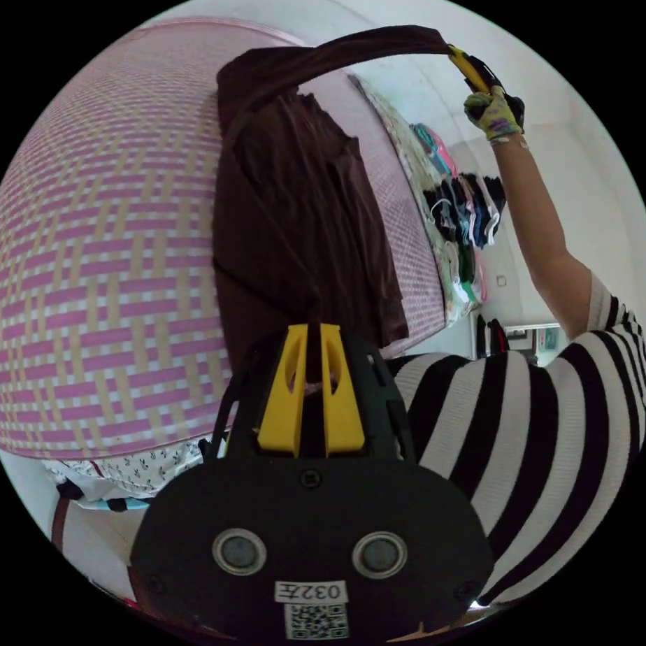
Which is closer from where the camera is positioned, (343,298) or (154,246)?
(154,246)

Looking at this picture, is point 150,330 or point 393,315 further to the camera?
point 393,315

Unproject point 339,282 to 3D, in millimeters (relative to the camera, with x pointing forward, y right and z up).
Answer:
(376, 32, 78)

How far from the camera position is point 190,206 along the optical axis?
214mm

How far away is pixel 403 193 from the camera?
2.533 feet

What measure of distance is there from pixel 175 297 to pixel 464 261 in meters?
1.15

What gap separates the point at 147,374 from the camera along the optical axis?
6.78 inches

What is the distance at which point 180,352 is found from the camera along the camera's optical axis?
20.3 cm

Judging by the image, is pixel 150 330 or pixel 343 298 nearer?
pixel 150 330

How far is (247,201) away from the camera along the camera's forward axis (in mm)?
261

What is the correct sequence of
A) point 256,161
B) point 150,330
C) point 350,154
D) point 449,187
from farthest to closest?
1. point 449,187
2. point 350,154
3. point 256,161
4. point 150,330

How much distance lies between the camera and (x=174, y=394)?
19.2cm

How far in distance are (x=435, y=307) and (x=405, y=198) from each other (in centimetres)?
52.7

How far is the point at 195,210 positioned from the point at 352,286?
1.038ft

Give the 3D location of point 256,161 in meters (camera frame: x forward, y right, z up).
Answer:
(0.274, -0.121, 0.294)

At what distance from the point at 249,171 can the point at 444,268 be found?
93.9cm

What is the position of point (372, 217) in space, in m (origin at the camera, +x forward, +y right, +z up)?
(0.456, 0.126, 0.269)

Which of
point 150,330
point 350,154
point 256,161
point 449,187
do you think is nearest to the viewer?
point 150,330

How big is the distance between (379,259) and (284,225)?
25.8 cm

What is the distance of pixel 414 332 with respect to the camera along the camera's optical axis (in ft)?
1.99

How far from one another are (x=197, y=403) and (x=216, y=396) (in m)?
0.03

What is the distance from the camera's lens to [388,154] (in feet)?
2.53

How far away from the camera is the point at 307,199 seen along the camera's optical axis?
0.34 m
